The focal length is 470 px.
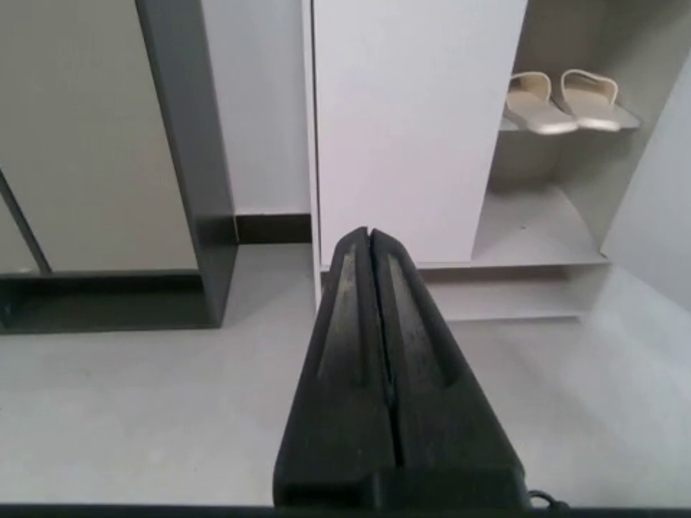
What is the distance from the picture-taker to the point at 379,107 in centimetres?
61.5

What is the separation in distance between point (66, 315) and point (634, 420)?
0.95 m

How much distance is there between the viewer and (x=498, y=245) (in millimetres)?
827

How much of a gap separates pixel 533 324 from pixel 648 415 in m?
0.22

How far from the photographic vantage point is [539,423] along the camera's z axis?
2.397 ft

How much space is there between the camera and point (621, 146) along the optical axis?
2.450 feet

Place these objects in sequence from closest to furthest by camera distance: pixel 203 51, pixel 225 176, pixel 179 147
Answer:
pixel 179 147 → pixel 203 51 → pixel 225 176

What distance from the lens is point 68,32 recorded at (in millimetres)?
536

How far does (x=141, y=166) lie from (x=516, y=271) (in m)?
0.69

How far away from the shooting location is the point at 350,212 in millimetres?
713

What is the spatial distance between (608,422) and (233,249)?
2.388 ft

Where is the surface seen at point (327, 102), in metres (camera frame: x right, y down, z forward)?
(-0.024, -0.198, 0.607)

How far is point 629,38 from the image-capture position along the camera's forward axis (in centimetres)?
72.7

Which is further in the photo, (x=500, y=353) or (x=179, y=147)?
(x=500, y=353)

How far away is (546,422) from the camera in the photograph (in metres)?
0.73

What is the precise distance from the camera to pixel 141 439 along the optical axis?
0.70 m

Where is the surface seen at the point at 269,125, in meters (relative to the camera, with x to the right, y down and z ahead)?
(-0.146, -0.254, 0.910)

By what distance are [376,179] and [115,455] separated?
55.1cm

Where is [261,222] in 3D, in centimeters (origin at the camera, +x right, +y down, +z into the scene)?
(-18.4, -8.0, 102.7)

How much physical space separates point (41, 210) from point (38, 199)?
20 mm

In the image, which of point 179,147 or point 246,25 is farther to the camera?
point 246,25

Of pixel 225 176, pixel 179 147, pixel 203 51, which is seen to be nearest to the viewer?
pixel 179 147
